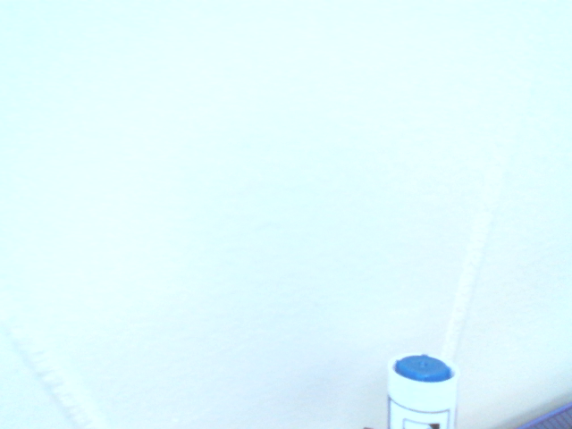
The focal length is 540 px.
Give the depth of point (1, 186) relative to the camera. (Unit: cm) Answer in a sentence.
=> It's roughly 15.4 cm from the lens.
